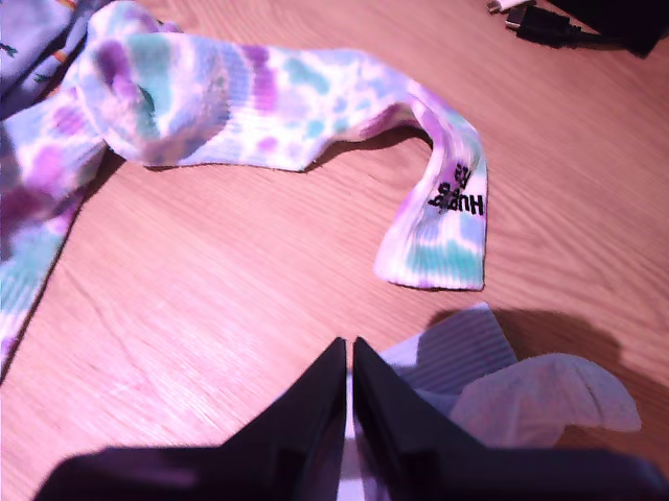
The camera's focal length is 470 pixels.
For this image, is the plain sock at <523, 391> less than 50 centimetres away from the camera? yes
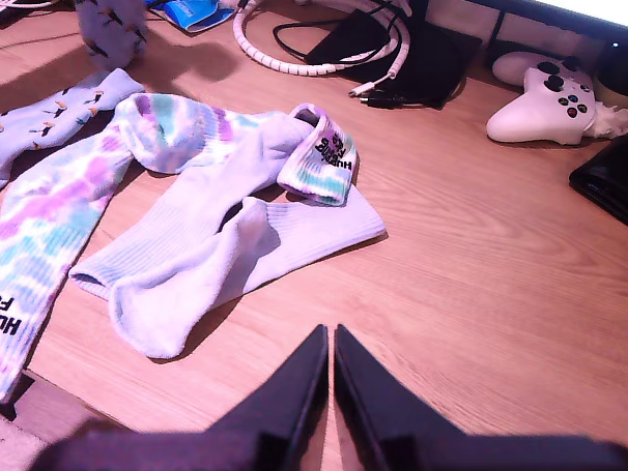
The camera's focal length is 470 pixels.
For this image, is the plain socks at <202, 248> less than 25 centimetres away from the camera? no
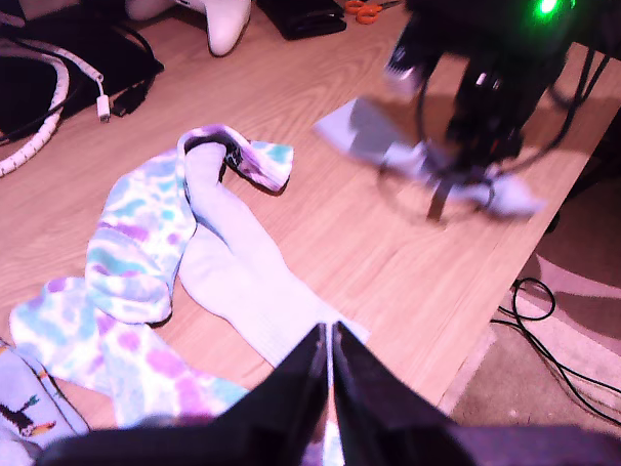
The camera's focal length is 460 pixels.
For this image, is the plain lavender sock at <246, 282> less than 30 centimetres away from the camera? no
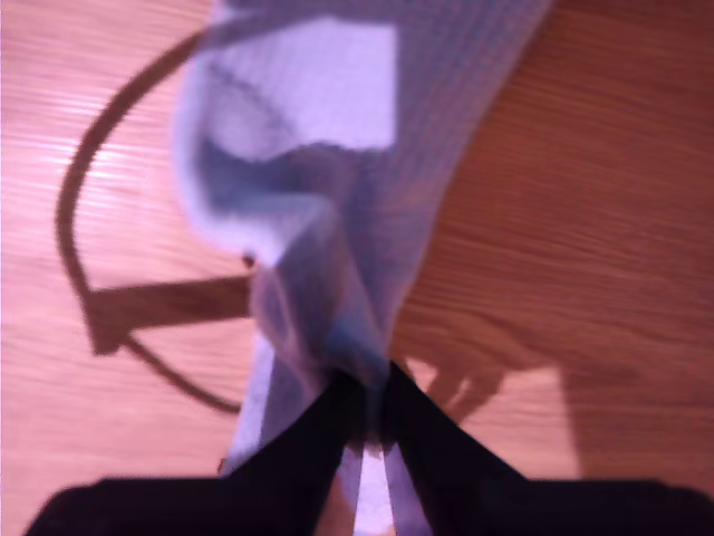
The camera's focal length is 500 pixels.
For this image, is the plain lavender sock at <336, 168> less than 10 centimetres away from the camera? no
